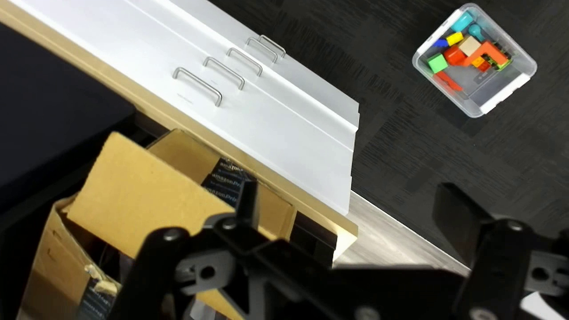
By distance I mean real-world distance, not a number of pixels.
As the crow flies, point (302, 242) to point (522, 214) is 134.0 centimetres.
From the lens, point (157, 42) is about 75.4 centimetres away.
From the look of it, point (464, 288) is 7.8 centimetres from the camera.
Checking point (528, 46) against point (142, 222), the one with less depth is point (142, 222).
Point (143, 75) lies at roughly 61.9 centimetres from the camera.
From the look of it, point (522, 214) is 142.0 centimetres from the camera.
